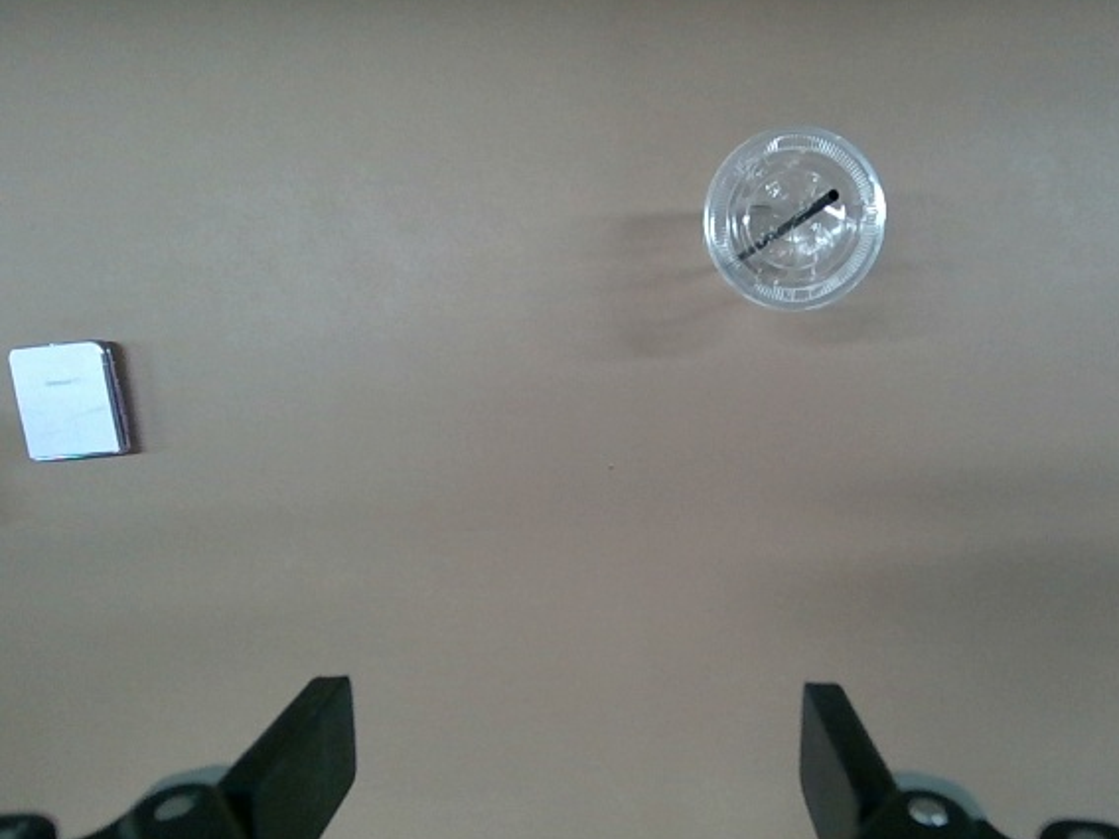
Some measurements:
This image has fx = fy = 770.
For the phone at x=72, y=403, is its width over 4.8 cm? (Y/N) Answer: Y.
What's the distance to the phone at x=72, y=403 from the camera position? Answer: 571 mm.
